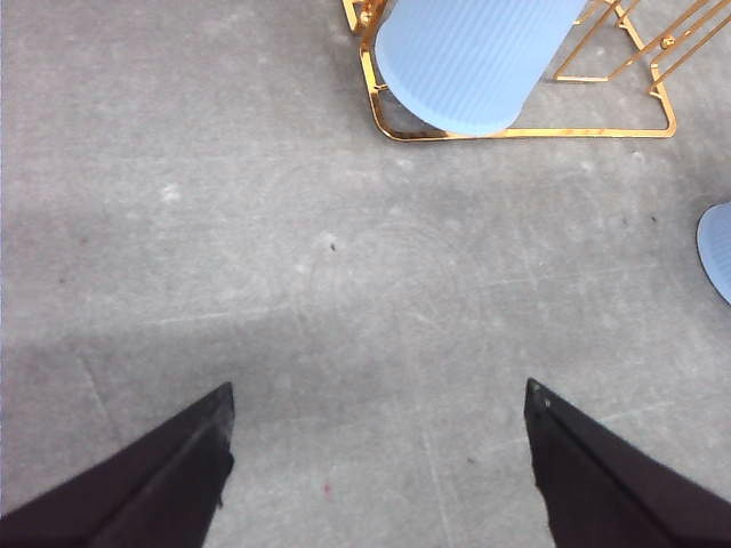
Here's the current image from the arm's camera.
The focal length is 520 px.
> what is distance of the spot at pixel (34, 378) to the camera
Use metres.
~0.204 metres
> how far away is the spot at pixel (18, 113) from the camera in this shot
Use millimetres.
~240 millimetres
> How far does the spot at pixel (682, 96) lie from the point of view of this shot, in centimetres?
~40.0 centimetres
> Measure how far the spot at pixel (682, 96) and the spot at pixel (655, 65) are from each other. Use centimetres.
~3.2 centimetres
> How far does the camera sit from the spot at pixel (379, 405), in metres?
~0.241 metres
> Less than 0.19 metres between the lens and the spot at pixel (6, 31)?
No
